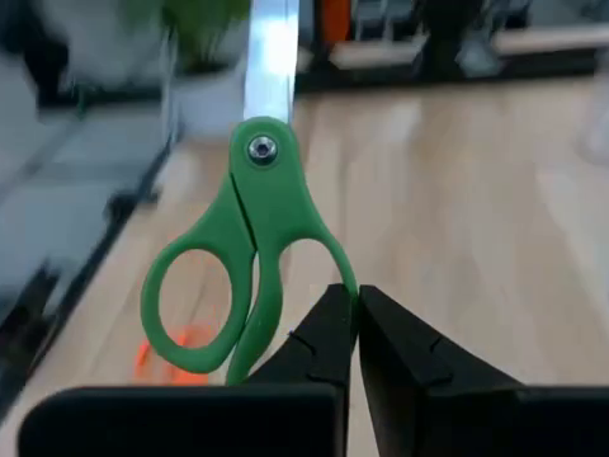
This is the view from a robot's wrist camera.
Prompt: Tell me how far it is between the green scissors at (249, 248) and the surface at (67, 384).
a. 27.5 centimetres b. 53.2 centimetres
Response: a

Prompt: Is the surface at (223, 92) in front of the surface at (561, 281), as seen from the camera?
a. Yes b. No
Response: b

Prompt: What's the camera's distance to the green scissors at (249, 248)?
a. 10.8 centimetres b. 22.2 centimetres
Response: a

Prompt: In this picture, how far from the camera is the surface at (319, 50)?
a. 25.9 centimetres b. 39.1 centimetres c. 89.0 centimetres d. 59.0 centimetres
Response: d

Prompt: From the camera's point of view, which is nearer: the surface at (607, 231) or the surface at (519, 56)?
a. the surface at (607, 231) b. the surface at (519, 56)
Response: a

